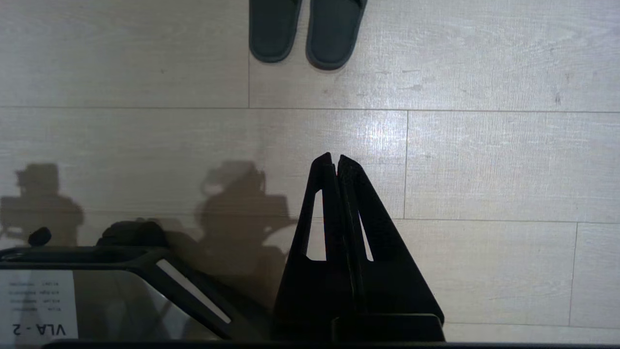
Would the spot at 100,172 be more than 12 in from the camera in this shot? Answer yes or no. Yes
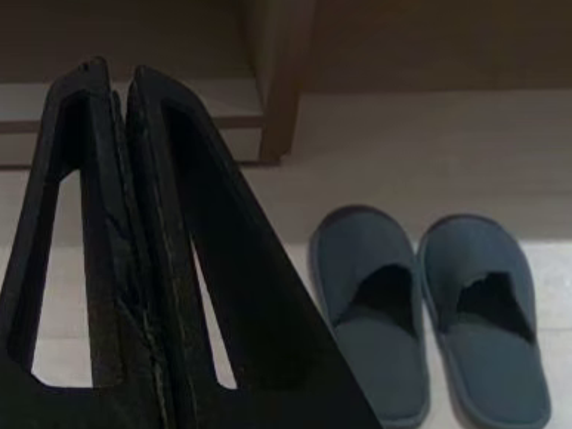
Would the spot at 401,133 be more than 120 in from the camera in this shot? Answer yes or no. No
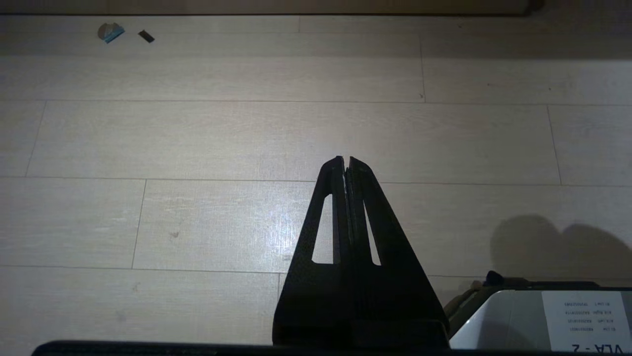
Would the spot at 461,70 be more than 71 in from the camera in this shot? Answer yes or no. No
